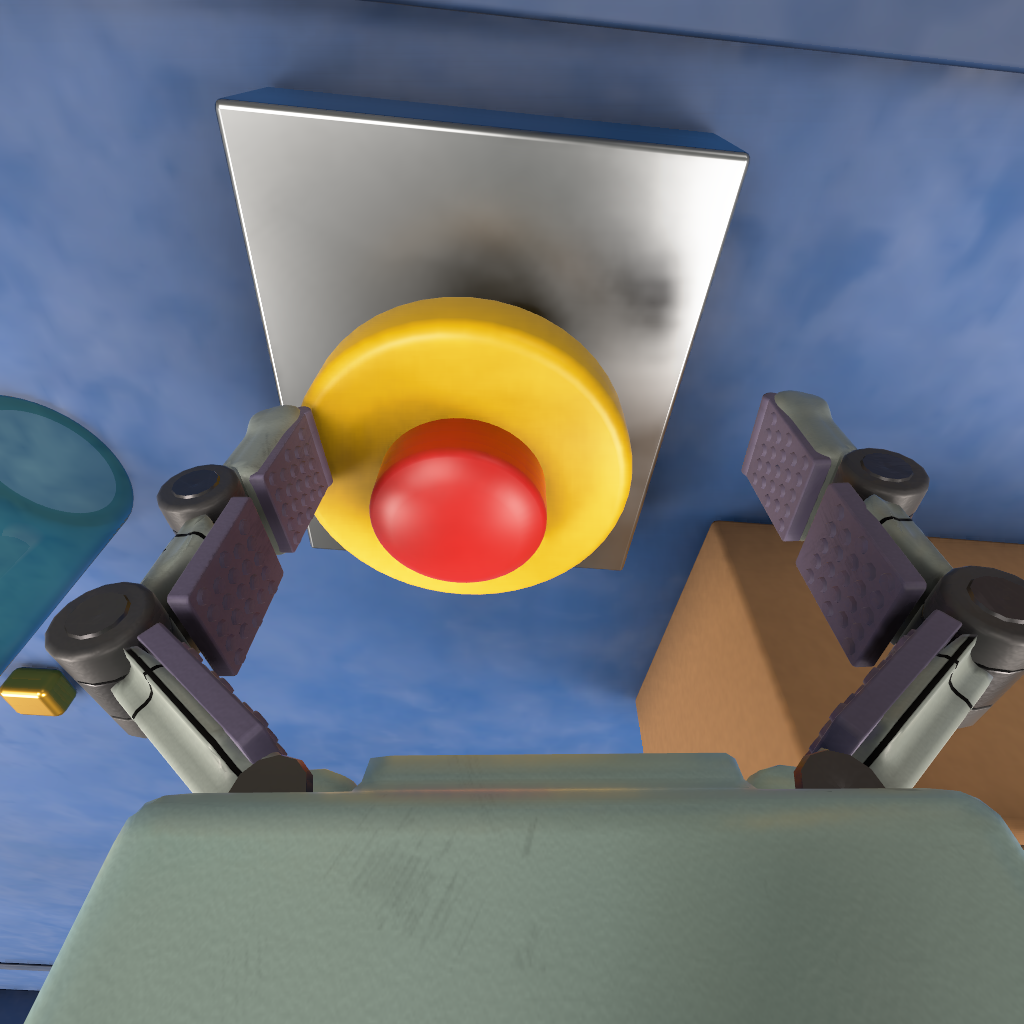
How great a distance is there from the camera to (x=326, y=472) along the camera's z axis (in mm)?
141

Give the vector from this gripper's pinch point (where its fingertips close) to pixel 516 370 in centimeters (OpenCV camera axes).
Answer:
(-0.4, -1.3, -1.4)

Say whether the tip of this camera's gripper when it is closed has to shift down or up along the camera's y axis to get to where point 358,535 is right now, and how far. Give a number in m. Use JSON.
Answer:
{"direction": "down", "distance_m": 0.026}

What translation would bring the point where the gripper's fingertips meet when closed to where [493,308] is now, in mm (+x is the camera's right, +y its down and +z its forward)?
(-9, -28, -11)

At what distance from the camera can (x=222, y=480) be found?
4.28 inches

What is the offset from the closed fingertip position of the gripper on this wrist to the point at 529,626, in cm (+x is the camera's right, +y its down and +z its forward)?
(0.5, 8.4, 17.7)

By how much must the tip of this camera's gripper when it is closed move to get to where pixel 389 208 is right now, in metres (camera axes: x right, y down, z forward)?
(-0.037, -0.060, 0.006)

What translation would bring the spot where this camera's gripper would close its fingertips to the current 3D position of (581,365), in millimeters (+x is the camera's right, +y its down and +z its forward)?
(11, -15, -11)

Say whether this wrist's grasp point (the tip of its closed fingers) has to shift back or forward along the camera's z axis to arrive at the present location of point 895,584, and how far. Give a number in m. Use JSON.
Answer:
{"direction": "back", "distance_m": 0.052}

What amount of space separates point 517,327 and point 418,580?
8.5 cm

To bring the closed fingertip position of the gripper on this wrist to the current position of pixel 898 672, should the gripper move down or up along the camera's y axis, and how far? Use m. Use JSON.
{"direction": "down", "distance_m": 0.040}

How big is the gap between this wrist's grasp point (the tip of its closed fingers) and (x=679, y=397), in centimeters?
10.3

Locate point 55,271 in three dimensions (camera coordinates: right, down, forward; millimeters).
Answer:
(-157, -83, 191)

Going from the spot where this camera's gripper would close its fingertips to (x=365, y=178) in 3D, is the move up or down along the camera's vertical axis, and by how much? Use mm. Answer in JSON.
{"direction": "up", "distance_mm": 65}

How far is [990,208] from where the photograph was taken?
172 mm

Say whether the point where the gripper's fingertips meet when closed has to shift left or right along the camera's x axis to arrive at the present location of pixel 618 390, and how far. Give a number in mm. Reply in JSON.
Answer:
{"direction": "right", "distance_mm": 29}

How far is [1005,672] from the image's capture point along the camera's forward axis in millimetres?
80

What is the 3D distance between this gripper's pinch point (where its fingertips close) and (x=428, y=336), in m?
0.035

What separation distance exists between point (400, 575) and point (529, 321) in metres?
0.085

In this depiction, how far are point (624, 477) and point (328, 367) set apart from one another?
7.7 centimetres
